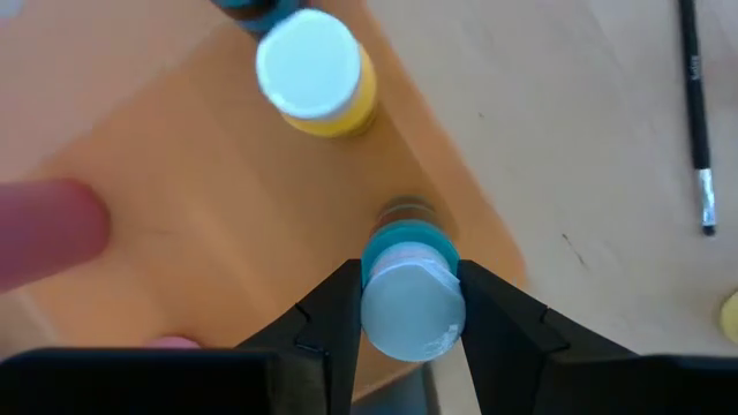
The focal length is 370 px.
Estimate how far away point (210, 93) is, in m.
0.195
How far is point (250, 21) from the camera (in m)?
0.143
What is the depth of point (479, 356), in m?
0.085
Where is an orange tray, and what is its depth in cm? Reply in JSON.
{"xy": [174, 138], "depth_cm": 20.0}
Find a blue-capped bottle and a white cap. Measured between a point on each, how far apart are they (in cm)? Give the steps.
Blue-capped bottle: at (412, 299), depth ≈ 9.2 cm
White cap: at (313, 72), depth ≈ 9.4 cm
Offset in the image plane ≈ 6.2 cm
Depth offset = 9.4 - 9.2 = 0.2 cm
Total distance = √(offset in the image plane² + depth offset²) = √(6.2² + 0.2²) = 6.2 cm
